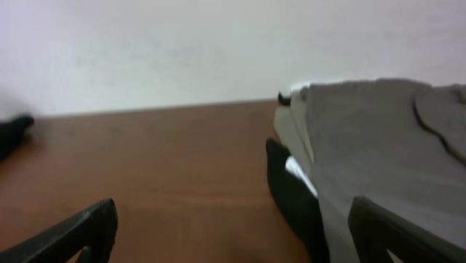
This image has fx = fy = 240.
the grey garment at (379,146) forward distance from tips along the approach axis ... 21 centimetres
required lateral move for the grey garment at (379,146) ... Right
